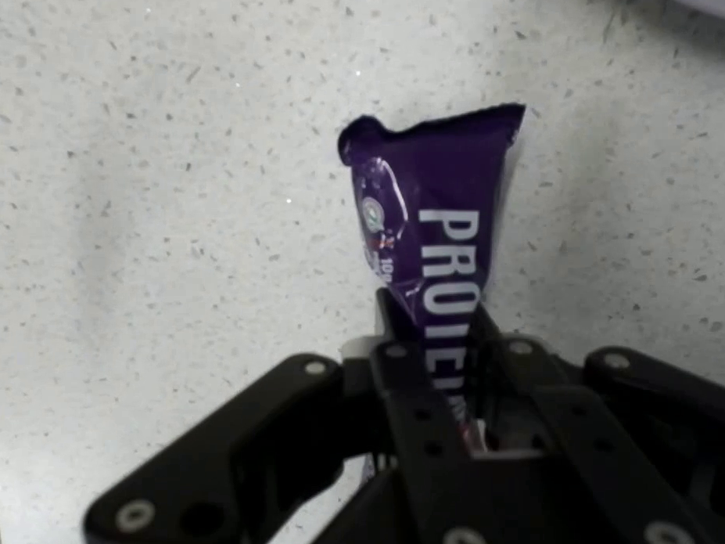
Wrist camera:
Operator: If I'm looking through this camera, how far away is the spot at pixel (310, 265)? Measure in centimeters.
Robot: 20.5
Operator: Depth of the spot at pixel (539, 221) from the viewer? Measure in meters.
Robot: 0.191
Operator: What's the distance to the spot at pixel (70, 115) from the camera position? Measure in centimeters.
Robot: 18.8
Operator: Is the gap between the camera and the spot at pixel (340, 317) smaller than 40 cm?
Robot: Yes.
